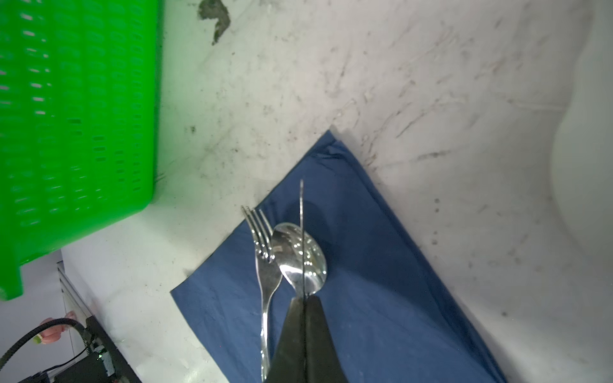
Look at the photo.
Check whether the surface at [343, 360] lies at a greater depth than the surface at [144, 338].
Nope.
Compute the depth of the surface at [394, 150] in camera coordinates. Round it. Use a full sentence.
From the viewpoint of this photo, the surface at [394, 150] is 0.09 m away.
What distance separates the surface at [85, 60] from the surface at [363, 190]? Round it. Reply in plain English.
Straight-line distance, the surface at [85, 60] to the surface at [363, 190]: 0.18 m.
I need the actual distance from the surface at [144, 338] to the surface at [251, 99], not the on-screen one. Round it. Use a full sentence.
Measured in 3D, the distance from the surface at [144, 338] to the surface at [251, 99] is 0.34 m.
Is the gap between the camera and the surface at [343, 184] smaller than 0.07 m?
Nope.
